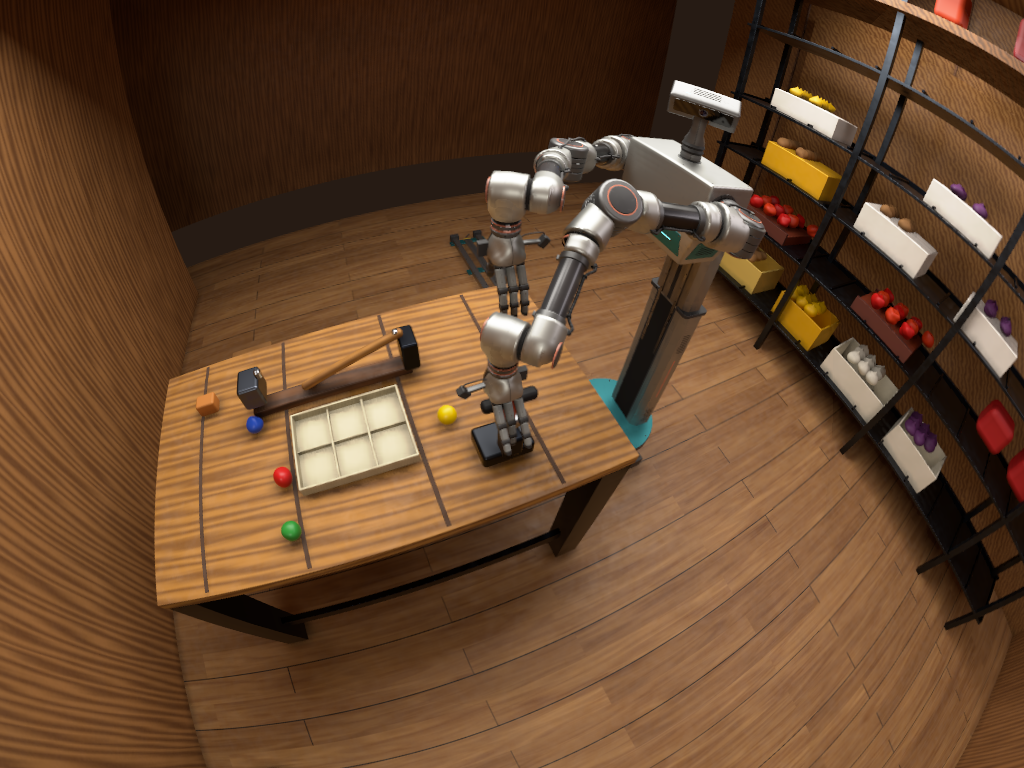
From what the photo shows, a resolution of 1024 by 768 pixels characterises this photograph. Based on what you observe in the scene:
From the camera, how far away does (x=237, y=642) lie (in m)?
1.256

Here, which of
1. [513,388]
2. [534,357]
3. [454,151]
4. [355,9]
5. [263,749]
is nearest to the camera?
[534,357]

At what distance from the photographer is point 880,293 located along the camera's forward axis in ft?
5.637

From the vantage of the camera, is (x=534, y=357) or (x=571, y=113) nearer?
(x=534, y=357)

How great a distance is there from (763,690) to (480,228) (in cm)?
375.6

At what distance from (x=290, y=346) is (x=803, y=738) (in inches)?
108.85

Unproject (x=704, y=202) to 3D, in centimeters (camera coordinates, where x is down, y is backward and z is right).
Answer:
(-40.7, -78.6, 43.2)

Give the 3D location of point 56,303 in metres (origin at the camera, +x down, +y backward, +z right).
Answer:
(-0.343, -0.928, -1.940)

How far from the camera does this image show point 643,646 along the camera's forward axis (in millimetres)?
1421

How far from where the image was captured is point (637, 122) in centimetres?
499.7

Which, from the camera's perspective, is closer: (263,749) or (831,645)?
(263,749)

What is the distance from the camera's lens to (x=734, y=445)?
6.890 ft

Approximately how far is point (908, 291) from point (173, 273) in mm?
5391

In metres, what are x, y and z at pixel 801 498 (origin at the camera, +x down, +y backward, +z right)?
(0.659, -1.881, 1.665)

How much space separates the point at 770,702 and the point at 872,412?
5.860 feet

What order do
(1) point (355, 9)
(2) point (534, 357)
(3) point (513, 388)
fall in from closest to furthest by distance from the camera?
(2) point (534, 357) < (3) point (513, 388) < (1) point (355, 9)

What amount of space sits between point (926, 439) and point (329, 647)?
3405 millimetres

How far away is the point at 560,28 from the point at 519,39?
1.841ft

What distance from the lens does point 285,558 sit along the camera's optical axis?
0.803 metres

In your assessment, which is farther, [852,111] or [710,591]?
[852,111]

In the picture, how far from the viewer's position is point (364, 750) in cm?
106.6

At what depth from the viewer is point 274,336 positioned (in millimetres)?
2420

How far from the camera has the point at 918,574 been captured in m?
1.484
